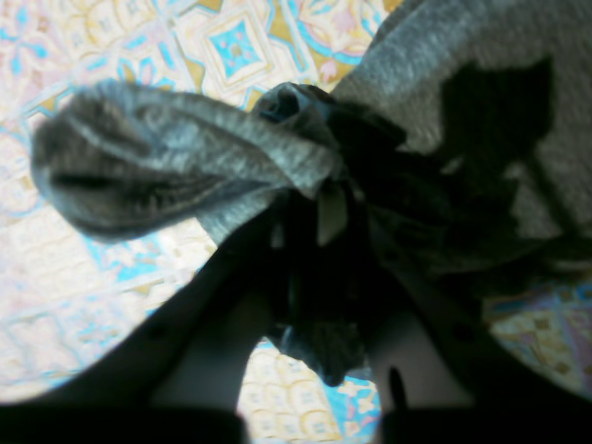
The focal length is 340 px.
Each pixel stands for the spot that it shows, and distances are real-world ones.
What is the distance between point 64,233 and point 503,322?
15.80 inches

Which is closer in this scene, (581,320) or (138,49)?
(581,320)

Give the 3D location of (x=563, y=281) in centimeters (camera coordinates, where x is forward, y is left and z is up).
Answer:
(19.7, -16.8, -3.7)

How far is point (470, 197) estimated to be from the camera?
0.172 m

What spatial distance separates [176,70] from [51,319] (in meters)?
0.322

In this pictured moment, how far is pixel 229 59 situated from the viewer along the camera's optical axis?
246mm

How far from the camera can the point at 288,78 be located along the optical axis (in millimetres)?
233

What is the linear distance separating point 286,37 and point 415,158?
0.127 m

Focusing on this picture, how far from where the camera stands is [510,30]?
0.148 meters

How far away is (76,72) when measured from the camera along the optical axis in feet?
0.975

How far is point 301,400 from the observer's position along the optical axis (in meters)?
0.282

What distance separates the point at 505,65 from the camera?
0.151m

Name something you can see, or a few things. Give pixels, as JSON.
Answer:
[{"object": "t-shirt", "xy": [182, 155]}]

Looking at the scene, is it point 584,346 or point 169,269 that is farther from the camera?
point 169,269

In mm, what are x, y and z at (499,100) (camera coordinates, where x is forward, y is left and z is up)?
(156, -98, 59)

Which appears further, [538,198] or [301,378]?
[301,378]

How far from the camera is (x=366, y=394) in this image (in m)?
0.260

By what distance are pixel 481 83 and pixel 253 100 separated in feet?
0.494
